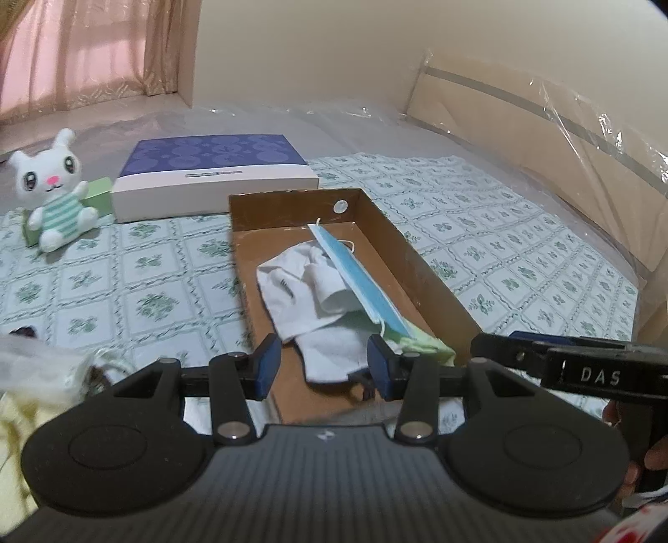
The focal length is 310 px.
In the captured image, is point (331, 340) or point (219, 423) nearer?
point (219, 423)

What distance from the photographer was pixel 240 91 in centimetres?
115.1

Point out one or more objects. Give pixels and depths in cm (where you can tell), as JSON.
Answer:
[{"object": "brown cardboard box", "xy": [434, 288], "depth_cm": 34.9}, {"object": "light green cloth", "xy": [426, 345], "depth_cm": 28.9}, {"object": "white plush bunny", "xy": [54, 196]}, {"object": "pale yellow cloth", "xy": [17, 417]}, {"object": "blue face mask", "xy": [359, 279], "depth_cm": 33.9}, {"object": "green floral sheet", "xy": [501, 234], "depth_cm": 61.6}]

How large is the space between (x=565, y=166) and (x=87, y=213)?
156.3 centimetres

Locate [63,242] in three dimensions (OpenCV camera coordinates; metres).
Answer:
(-0.399, -0.033, 0.350)

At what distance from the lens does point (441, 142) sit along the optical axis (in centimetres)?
123.5

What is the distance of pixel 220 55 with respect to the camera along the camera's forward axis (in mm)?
1007

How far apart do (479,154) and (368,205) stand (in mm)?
1078

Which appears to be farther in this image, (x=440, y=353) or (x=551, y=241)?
(x=551, y=241)

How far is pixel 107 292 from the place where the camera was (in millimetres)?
321

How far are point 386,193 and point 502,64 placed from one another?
1242 millimetres

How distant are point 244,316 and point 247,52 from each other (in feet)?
3.957

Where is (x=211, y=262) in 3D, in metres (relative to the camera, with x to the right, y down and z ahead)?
(-0.154, -0.003, 0.400)

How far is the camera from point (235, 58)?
1049 millimetres

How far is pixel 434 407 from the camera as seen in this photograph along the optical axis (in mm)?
68

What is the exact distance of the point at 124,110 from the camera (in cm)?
111.9

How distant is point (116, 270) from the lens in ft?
1.163

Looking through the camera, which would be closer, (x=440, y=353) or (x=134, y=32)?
(x=440, y=353)
